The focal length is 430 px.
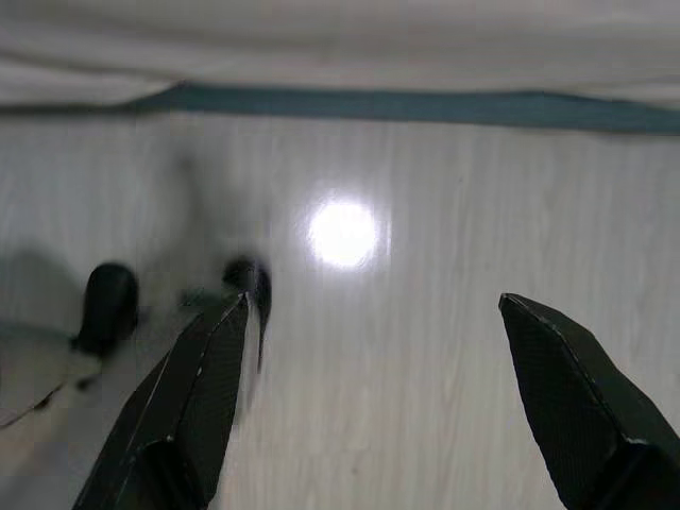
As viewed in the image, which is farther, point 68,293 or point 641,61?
point 68,293

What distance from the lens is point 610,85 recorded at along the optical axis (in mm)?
360

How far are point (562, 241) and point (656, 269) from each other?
167 millimetres

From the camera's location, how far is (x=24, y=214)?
0.57m

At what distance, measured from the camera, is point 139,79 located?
361 mm

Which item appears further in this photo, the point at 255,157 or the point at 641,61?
the point at 255,157

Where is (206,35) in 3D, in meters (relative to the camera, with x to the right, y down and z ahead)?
(-0.089, -0.143, 0.285)

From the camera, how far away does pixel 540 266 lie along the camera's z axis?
25.59 inches

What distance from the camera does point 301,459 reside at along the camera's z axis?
2.104 ft

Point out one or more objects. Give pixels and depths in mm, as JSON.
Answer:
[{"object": "pale wood-grain floor", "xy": [425, 351], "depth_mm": 646}]

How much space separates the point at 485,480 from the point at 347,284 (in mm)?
393

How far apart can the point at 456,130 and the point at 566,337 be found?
57.1 centimetres

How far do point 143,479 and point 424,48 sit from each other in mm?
301

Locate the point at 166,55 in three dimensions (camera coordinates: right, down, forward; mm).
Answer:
(-128, -142, 313)

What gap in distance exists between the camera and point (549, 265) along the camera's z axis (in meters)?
0.65

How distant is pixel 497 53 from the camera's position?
0.982 ft

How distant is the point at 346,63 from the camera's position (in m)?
0.32

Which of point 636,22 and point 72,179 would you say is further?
point 72,179
